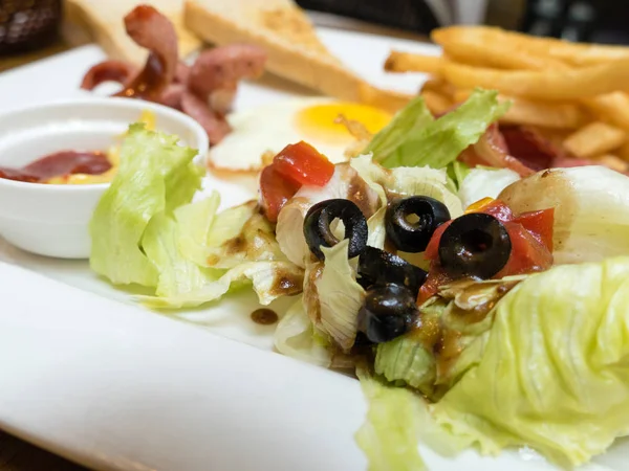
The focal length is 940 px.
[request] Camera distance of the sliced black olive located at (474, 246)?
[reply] about 24.2 cm
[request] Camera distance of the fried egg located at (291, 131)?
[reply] about 40.1 cm
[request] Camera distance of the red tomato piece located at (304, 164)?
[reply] about 26.9 cm
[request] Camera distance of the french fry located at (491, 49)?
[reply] about 39.7 cm
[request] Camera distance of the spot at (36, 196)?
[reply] about 28.0 cm
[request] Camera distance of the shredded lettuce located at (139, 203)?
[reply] about 28.0 cm
